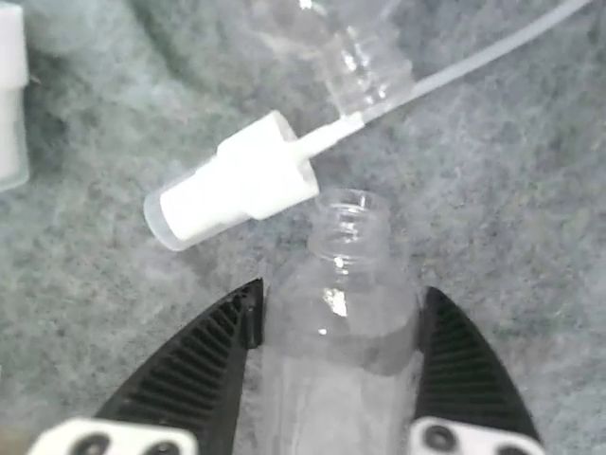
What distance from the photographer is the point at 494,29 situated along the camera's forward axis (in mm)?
111

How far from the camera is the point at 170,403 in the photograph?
0.088 meters

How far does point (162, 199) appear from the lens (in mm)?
120

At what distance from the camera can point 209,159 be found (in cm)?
11.9

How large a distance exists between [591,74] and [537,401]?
0.115m

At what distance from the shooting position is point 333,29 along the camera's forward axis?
0.109 metres

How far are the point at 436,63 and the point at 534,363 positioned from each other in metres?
0.111

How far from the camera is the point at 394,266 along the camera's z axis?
5.20 inches

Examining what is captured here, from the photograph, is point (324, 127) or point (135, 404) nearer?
point (135, 404)

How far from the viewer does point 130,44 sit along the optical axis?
0.351 feet

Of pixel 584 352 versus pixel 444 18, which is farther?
pixel 584 352

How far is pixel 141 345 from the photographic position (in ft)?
0.466

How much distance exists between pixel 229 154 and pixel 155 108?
2.3cm

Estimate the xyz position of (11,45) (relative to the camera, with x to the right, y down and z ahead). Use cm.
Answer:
(-7.0, -4.3, 10.0)

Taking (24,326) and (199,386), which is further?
(24,326)

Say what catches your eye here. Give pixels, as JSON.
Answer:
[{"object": "topless clear bottle", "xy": [347, 285]}]

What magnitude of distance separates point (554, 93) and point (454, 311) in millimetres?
66

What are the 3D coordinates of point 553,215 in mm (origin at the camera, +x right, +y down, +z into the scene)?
(75, -4, 132)
